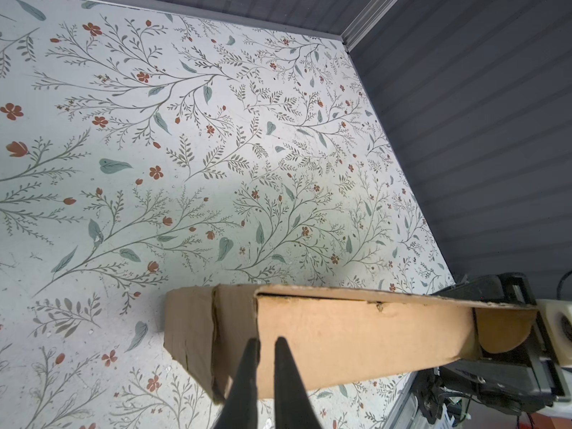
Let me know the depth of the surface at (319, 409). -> 339 mm
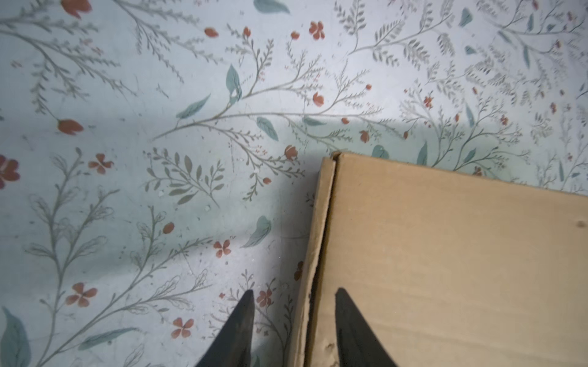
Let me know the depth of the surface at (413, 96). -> 224 mm
